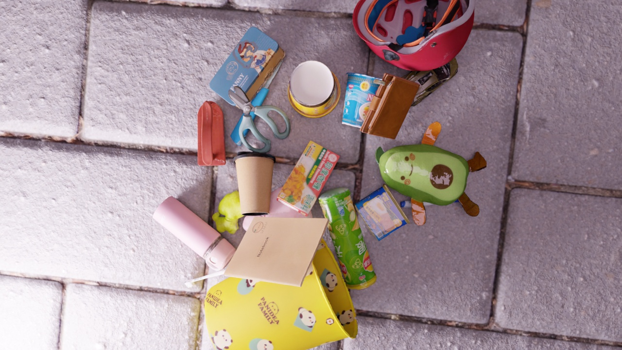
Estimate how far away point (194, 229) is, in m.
0.983
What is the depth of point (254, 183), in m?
0.928
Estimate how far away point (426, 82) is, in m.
0.961
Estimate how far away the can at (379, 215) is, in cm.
98.8
